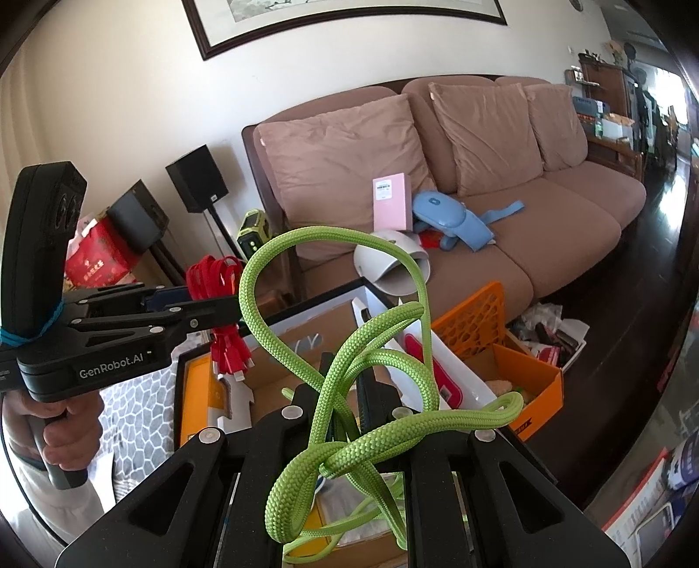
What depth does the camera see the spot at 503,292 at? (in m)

0.546 m

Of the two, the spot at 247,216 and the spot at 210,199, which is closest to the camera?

The spot at 247,216

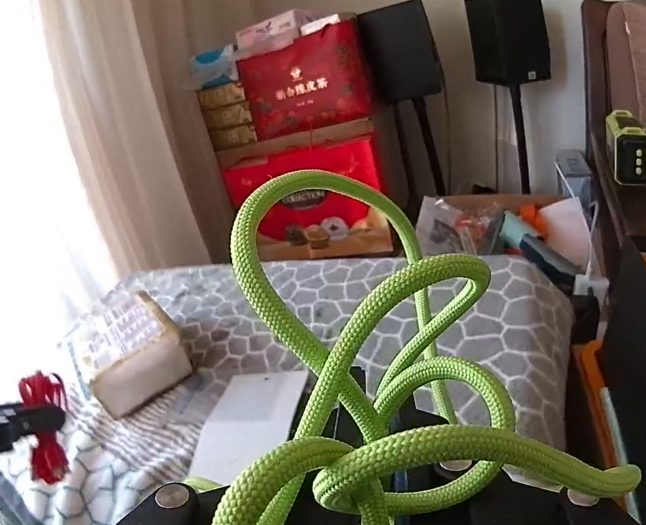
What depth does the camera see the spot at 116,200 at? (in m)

0.693 m

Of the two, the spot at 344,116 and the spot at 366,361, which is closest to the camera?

The spot at 366,361

